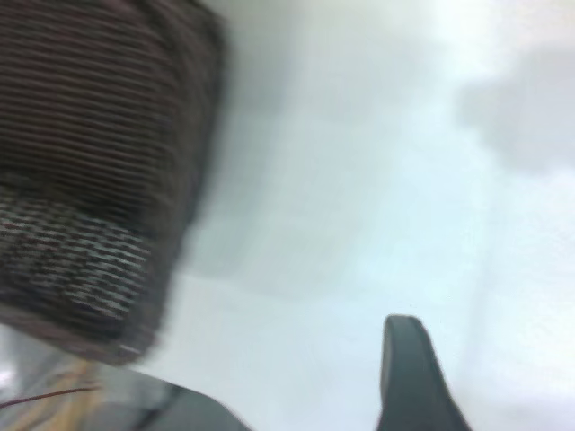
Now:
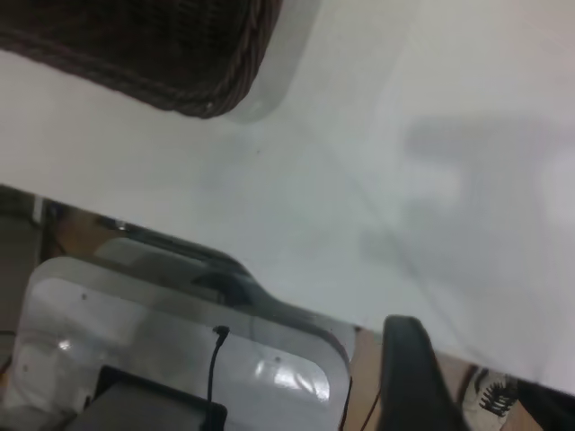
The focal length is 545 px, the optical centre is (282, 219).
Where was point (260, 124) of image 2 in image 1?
[234, 281]
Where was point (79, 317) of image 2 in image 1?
hidden
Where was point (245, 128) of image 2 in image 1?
[219, 285]
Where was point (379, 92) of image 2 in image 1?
[359, 254]
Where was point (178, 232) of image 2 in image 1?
[175, 376]
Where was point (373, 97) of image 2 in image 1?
[352, 259]
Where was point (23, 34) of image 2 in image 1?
out of view
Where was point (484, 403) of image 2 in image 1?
out of view
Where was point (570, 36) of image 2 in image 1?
out of view
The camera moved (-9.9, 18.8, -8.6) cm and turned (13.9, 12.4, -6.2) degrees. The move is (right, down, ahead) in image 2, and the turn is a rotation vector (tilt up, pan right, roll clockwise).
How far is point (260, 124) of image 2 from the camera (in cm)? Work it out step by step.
Match in image 1: (234, 281)
Lens distortion: small
Without the rotation = (234, 281) rotated by (-13.9, -12.4, 6.2) degrees = (89, 415)
Parallax in y = 415 - 124 = 291 px
Pixels from centre = 415 - 219 = 196 px
Depth = (focal length * move down - pixels from centre * move ahead) / parallax = (545 * 18.8 - 196 * (-8.6)) / 291 = (10246 - (-1685.6)) / 291 = 11931.6 / 291 = 41.0 cm
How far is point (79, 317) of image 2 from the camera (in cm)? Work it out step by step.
Match in image 1: hidden, so can't triangulate
Depth: about 80.4 cm
